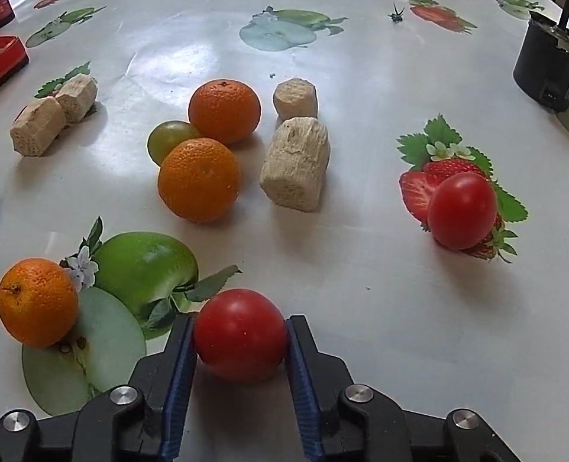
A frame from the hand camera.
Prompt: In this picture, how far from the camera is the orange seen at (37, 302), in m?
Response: It's roughly 0.106 meters from the lens.

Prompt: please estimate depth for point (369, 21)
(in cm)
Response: Estimated at 28.0 centimeters.

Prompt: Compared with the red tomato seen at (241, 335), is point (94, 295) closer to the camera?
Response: nope

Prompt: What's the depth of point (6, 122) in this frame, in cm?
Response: Roughly 20.6 centimeters from the viewpoint.

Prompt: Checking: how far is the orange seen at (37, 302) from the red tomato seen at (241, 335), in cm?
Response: approx 7.6 centimeters

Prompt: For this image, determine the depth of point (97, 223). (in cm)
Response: Depth: 15.7 centimeters.

